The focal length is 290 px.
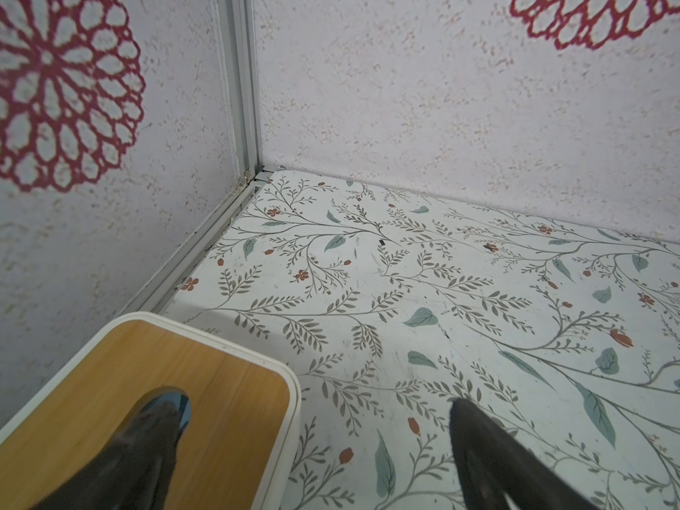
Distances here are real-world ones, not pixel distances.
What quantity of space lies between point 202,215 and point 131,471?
0.374 meters

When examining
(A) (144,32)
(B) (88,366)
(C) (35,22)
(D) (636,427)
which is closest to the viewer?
(B) (88,366)

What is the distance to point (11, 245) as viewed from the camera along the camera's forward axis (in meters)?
0.183

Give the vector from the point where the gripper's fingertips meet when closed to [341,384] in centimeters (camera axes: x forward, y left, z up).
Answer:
(11.8, -0.8, -4.0)

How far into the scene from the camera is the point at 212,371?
149 mm

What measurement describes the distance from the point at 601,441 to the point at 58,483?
0.308 metres

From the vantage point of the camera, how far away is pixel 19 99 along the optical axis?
171 millimetres

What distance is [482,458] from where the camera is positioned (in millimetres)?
82

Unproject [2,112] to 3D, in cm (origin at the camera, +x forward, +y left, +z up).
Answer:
(16.4, 21.6, 8.5)

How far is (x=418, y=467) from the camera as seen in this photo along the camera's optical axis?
183mm

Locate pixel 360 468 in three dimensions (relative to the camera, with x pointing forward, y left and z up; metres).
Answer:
(0.178, -0.012, -0.123)

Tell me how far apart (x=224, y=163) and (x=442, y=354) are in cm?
37.7

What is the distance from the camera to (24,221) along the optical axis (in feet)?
0.615

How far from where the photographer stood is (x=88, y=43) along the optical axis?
0.205m

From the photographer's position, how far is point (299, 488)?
16.7 cm

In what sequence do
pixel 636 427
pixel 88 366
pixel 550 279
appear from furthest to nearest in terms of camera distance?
pixel 550 279
pixel 636 427
pixel 88 366

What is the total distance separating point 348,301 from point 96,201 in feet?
0.788

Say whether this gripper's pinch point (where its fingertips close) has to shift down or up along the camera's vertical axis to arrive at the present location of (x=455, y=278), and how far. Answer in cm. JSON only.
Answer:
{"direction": "up", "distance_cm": 2.8}

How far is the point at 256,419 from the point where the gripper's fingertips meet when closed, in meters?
0.058

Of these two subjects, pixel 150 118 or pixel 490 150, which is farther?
pixel 490 150

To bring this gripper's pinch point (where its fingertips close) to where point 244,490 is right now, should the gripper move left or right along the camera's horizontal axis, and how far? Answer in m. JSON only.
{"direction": "left", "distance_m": 0.032}

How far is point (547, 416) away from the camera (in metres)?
0.215

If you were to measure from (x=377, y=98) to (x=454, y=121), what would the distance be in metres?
0.107

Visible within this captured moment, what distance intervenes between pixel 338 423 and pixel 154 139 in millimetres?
307

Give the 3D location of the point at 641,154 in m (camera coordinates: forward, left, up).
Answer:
(0.378, -0.365, 0.115)

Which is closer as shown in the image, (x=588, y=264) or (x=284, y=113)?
(x=588, y=264)

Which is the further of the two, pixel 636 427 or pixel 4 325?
pixel 636 427
